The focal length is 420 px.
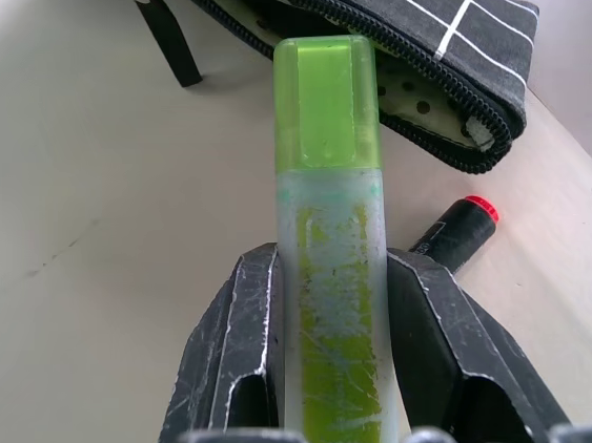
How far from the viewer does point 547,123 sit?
18.4cm

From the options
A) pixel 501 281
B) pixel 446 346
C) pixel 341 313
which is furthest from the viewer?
pixel 501 281

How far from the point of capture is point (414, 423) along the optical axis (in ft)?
0.23

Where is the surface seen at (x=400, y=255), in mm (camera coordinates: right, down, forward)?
(23, 7, 91)

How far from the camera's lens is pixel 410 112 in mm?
128

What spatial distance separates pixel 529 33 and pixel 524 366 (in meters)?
0.14

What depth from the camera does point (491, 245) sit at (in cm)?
16.2

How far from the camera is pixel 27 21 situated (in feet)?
0.61

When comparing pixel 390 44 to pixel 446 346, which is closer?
pixel 446 346

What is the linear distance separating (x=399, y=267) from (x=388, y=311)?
0.40 inches

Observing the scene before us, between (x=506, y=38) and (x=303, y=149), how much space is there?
0.318 feet

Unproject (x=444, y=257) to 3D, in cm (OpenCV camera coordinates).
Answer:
(5.3, 1.3, 14.7)

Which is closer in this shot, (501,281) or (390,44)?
(390,44)

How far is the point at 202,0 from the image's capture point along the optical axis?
0.13m

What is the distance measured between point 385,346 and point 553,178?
13.3cm

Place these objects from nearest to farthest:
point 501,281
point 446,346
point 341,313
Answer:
point 446,346, point 341,313, point 501,281

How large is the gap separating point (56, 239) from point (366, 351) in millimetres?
130

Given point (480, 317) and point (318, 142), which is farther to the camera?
point (318, 142)

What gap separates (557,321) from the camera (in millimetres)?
154

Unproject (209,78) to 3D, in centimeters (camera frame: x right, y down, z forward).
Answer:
(-3.6, -6.0, 17.3)

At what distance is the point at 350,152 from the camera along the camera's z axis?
9.1 cm

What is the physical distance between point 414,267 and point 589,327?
0.12 metres

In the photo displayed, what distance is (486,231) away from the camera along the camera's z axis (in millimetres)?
155
